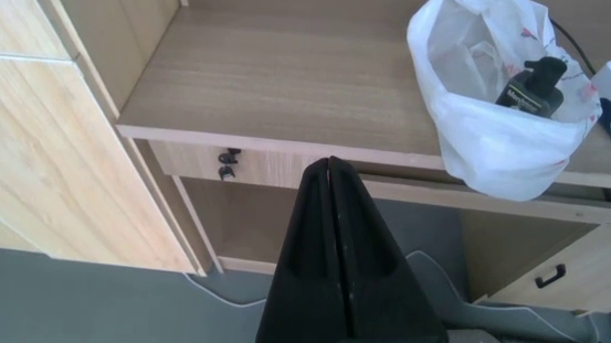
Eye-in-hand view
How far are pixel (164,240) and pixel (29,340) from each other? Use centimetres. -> 56.6 centimetres
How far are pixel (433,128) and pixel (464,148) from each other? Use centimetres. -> 8.7 centimetres
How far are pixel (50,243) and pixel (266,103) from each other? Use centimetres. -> 81.0 centimetres
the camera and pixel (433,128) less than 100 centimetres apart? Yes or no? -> yes
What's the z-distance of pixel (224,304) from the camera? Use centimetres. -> 110.2 centimetres
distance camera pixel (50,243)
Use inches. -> 38.7 inches
